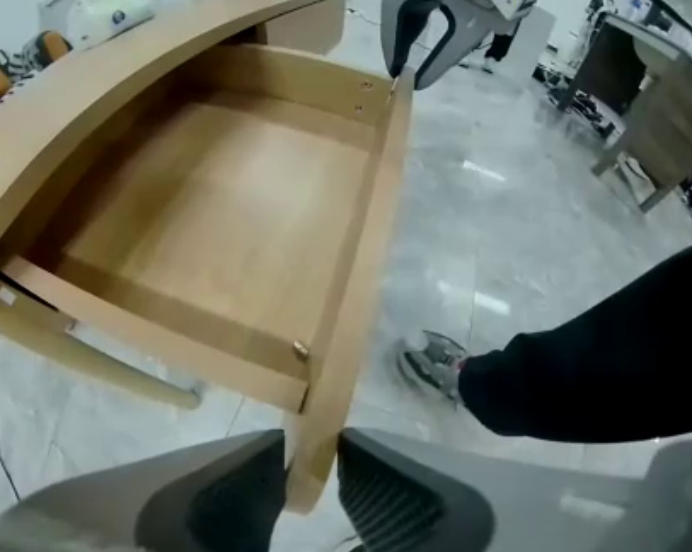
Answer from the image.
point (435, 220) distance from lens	679 millimeters.
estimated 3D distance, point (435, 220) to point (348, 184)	486 millimeters.
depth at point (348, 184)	257 millimeters.
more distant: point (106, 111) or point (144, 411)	Point (144, 411).
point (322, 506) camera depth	341 millimeters.
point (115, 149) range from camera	202 millimeters.
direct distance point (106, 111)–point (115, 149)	139 millimeters.
